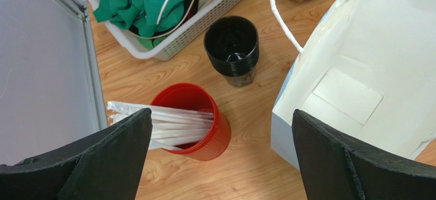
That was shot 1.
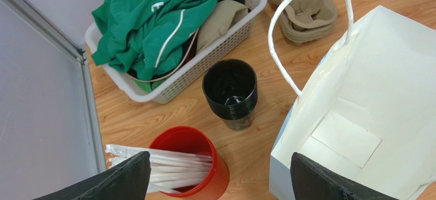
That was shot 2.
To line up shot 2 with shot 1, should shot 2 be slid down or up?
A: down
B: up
B
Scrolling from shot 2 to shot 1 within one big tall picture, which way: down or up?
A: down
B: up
A
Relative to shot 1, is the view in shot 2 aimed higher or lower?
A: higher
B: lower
A
